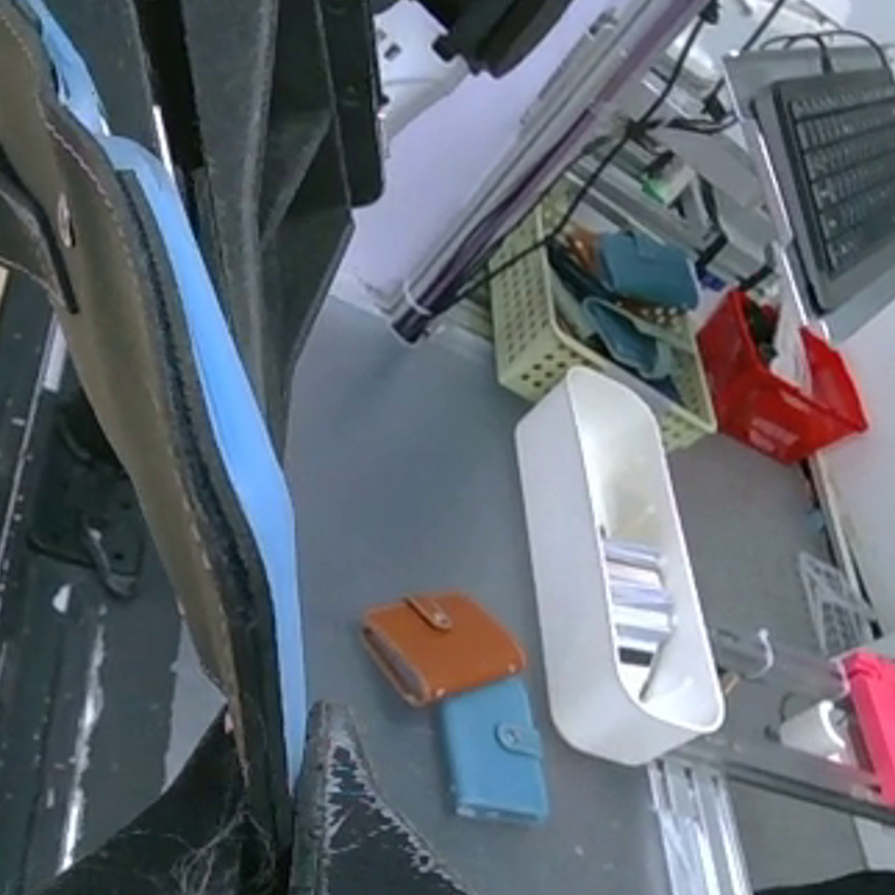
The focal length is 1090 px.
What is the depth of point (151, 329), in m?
0.101
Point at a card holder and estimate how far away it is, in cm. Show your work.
Pixel: (496, 779)
Endpoints: (484, 688), (503, 817)
Apparent span = √((503 − 484)² + (817 − 688)²) = 130 px
True span ≈ 8.9 cm
Distance from the camera = focal length × true span / apparent span = 1090 × 8.9 / 130 = 74.6 cm
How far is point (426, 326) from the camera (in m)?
0.971
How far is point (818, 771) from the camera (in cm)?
92.0
